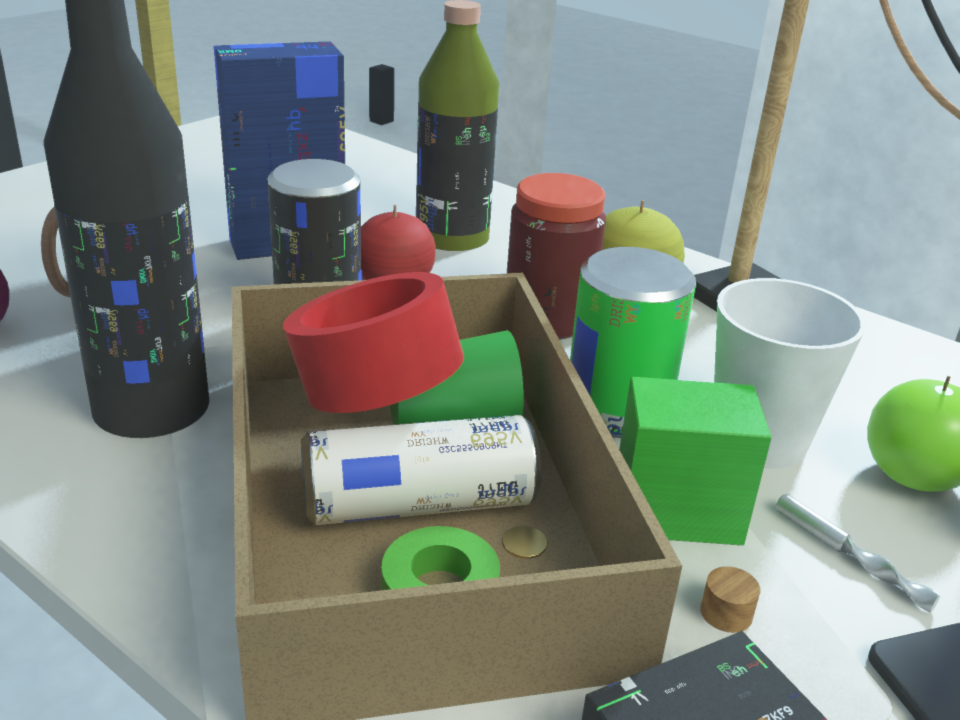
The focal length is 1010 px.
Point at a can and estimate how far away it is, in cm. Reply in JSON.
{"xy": [315, 222], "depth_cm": 70.7}
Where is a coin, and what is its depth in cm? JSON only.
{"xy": [524, 542], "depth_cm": 57.4}
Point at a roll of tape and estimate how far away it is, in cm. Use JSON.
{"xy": [376, 345], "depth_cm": 54.9}
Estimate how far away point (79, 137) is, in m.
0.547
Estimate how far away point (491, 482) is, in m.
0.570
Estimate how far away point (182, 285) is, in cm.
61.3
